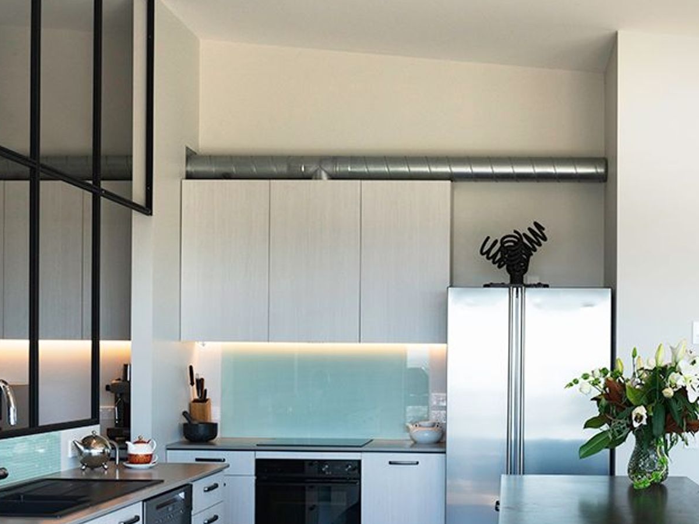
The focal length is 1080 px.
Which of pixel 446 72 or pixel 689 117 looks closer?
pixel 689 117

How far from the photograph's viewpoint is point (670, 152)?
5807 millimetres

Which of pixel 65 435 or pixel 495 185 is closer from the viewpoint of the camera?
pixel 65 435

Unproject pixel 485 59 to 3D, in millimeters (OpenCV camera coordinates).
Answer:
(845, -1236, 6761)

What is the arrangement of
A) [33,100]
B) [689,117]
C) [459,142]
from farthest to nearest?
1. [459,142]
2. [689,117]
3. [33,100]

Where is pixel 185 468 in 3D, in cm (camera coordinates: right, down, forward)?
(-76, 96, 498)

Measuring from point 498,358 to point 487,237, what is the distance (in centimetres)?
104

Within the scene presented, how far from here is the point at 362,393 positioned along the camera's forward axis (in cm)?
679

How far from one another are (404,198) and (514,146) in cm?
84

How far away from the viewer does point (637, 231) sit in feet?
19.0

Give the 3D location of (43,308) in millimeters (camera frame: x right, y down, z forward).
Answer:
(-1287, 203, 4640)

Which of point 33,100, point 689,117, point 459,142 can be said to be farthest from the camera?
point 459,142

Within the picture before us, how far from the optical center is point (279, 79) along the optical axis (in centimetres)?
699

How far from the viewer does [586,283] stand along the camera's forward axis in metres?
6.63

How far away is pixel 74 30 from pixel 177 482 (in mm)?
2084

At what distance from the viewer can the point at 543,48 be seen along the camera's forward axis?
20.8 ft

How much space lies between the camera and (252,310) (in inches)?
258

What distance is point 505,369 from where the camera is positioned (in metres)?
5.97

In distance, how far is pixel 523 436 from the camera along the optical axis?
19.4 ft

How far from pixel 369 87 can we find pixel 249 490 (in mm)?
2629

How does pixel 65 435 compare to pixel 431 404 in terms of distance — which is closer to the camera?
pixel 65 435

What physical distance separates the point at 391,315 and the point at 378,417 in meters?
0.73

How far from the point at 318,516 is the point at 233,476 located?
1.78 feet
